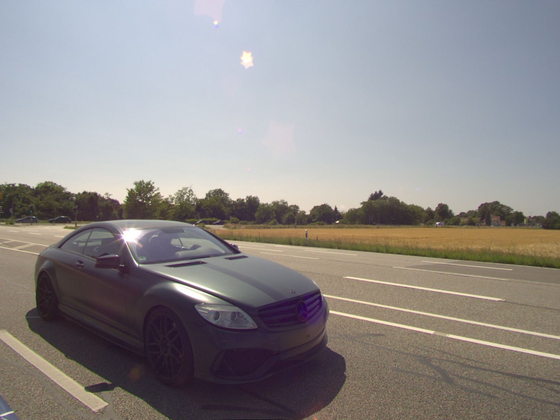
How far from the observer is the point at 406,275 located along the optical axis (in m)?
9.59

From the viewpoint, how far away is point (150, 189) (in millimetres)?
51086

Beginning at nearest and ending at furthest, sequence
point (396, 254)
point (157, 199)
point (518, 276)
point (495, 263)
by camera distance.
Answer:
point (518, 276)
point (495, 263)
point (396, 254)
point (157, 199)

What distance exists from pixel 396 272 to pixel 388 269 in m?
0.69

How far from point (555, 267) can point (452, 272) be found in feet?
20.5

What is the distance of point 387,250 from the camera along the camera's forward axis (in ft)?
62.4

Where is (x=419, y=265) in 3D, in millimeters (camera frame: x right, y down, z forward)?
(4836, 1892, 12549)

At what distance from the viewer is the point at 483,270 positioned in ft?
38.5

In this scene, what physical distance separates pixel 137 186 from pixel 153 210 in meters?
4.35

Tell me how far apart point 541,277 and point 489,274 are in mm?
1361

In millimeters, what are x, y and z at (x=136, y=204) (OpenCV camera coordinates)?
(-20861, -732, 49227)

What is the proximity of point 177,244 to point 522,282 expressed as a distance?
27.3 ft

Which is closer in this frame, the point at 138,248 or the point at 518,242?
the point at 138,248

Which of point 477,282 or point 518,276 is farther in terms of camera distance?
point 518,276

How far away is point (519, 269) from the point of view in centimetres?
1290

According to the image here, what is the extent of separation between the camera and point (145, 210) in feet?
161

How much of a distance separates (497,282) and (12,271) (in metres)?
12.5

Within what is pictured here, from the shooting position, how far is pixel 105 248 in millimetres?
5626

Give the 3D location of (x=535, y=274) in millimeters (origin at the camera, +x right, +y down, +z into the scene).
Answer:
(7750, 1910, 11234)

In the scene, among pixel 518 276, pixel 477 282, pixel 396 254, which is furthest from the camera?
pixel 396 254

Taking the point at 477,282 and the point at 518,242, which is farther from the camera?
the point at 518,242

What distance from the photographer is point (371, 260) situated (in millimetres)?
14032

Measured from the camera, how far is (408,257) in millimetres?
16950
